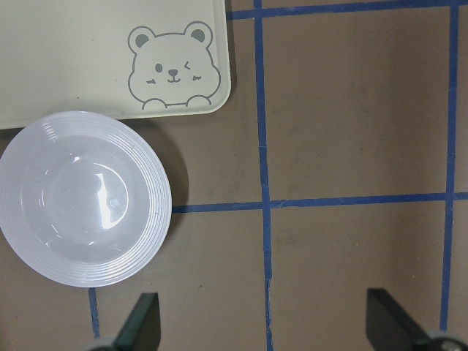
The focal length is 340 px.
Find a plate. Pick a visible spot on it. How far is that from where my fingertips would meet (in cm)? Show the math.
Where the fingertips would meet: at (260, 297), depth ≈ 16.0 cm
Plate: at (80, 198), depth ≈ 44.7 cm
Forward = object depth − fingertip depth = 44.7 − 16.0 = 28.7 cm
Right of the fingertips ≈ -21.6 cm
Down from the fingertips ≈ -2.7 cm
Straight-line distance = √(forward² + right² + down²) = √(28.7² + (-21.6)² + (-2.7)²) = 36.0 cm
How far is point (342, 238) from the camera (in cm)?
45.0
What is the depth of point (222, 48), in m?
0.41
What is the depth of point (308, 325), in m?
0.47
